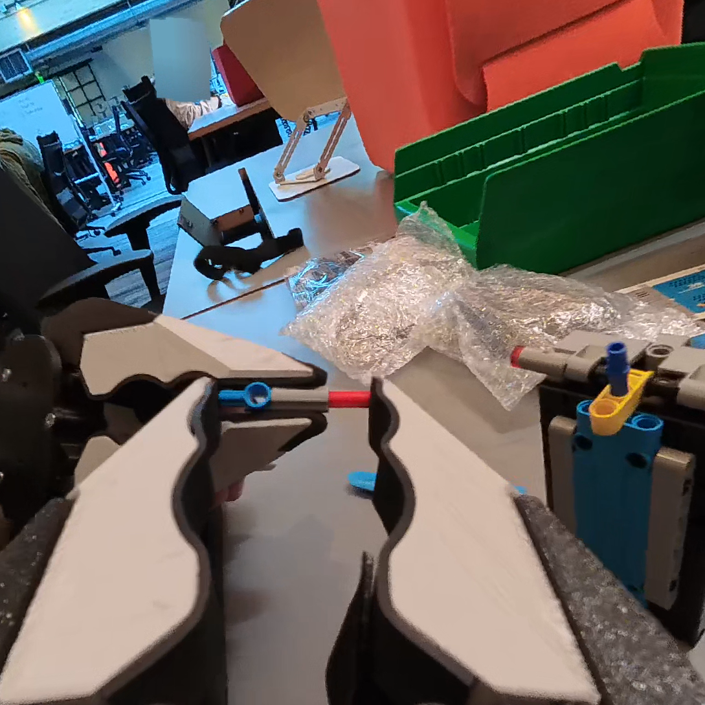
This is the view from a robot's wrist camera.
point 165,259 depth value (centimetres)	352.8
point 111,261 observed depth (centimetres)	98.1
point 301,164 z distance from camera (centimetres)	130.2
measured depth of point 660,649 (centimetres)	6.6
